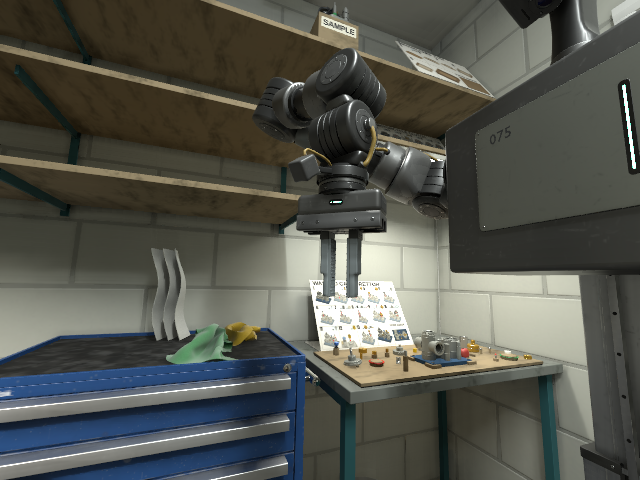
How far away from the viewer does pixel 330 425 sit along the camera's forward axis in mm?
1248

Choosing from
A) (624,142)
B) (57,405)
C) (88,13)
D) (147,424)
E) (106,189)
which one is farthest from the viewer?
(88,13)

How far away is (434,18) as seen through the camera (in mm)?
1540

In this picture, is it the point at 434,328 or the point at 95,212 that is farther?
the point at 434,328

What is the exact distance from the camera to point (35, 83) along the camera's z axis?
76.8 cm

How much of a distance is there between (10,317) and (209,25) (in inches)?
43.85

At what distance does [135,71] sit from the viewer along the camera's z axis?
113.0 cm

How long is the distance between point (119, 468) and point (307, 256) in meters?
0.884

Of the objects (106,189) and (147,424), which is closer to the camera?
(147,424)

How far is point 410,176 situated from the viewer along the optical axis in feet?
1.937

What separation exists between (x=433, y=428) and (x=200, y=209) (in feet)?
4.886

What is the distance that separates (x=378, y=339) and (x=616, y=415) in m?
0.778

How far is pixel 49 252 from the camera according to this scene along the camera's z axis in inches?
38.05

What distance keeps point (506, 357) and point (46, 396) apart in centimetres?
123.2

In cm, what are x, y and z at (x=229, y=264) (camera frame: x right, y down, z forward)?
(-36.5, 9.9, 117.4)

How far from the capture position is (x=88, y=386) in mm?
585

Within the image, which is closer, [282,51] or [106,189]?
[106,189]

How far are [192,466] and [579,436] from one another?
1.176 metres

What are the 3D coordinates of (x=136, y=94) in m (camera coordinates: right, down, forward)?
(-0.508, -0.403, 0.806)

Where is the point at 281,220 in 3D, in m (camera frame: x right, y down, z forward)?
(-0.157, -0.079, 1.186)

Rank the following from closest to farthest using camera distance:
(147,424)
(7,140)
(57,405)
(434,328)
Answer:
1. (57,405)
2. (147,424)
3. (7,140)
4. (434,328)

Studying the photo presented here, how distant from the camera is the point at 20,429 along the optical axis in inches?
21.30

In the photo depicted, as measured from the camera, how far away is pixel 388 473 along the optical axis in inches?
51.98
